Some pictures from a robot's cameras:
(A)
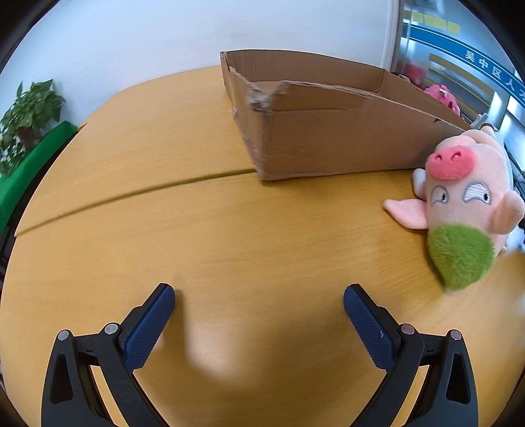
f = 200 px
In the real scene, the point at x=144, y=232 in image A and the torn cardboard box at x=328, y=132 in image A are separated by 16 centimeters, point to point.
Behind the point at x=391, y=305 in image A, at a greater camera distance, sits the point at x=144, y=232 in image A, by 3 centimeters.
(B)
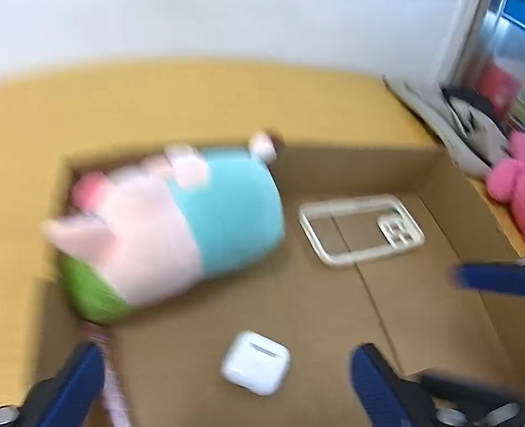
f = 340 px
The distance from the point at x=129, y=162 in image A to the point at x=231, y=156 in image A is 14 centimeters.
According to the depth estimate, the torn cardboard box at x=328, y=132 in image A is 12 centimeters from the camera.
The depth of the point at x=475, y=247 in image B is 35 centimeters.
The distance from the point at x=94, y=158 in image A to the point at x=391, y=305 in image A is 42 centimeters.
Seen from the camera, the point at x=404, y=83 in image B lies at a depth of 77 centimeters.
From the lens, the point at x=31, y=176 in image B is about 34 centimeters away.
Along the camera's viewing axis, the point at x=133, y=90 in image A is 54 centimeters out.
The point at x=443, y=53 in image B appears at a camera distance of 82 centimeters.
